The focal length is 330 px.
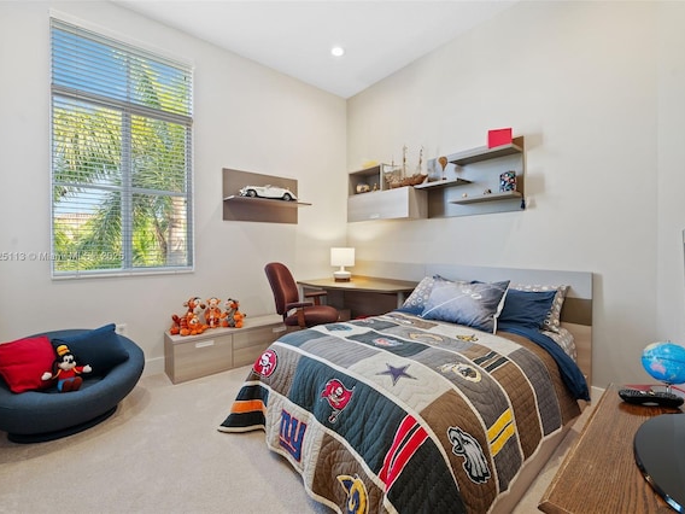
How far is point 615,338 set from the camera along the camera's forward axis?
2.39m

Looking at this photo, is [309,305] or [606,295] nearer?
[606,295]

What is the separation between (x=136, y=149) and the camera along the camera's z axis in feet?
10.4

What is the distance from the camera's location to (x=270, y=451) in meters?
1.95

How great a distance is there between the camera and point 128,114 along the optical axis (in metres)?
3.13

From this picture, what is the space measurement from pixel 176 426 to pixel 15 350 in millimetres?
1100

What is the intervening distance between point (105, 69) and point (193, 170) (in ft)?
3.48

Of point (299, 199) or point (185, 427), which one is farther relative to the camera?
point (299, 199)

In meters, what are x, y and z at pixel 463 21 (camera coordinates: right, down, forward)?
(1.17, -2.27, 3.13)

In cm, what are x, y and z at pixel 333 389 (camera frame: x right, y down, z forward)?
(-4, 63, 157)

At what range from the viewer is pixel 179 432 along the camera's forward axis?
219 cm

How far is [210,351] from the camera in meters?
3.15

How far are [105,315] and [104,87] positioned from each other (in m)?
2.01

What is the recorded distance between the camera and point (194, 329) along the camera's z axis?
3.17 meters

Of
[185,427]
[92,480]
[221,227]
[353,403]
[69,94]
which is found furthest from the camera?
[221,227]

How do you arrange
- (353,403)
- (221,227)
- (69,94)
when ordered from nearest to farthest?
(353,403), (69,94), (221,227)

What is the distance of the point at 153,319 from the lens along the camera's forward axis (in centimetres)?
322

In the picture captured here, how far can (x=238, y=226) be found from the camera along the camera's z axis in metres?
3.76

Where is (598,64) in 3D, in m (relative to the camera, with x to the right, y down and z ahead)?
(1.97, -1.48, 2.46)

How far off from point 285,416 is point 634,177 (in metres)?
2.84

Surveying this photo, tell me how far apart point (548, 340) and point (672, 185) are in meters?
1.34

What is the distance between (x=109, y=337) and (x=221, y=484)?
151 centimetres

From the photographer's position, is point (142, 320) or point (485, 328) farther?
point (142, 320)
